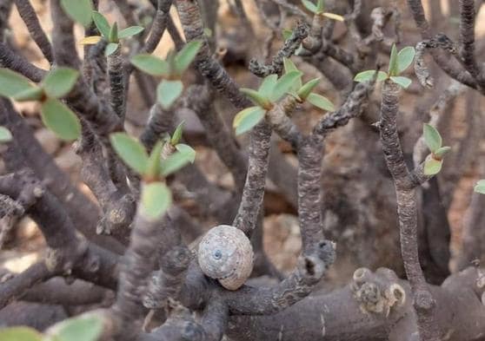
Could you estimate how far the snail shell at 226,256 is from the camera in centimetres?
Answer:
35.1cm
What's the distance to the thick woody stem at 255,179 from the camera position in centimetres?
Answer:
35.1cm
Find which of the surface at 35,211 and the surface at 448,62 lies farther from the camera.
Answer:
The surface at 448,62
Would you say the surface at 28,183 sits under 20cm away from the camera? Reply YES or NO.
Answer:
NO
How far away does the surface at 44,163 sit from the point where this was shot in centimetres?
Answer:
46.5cm
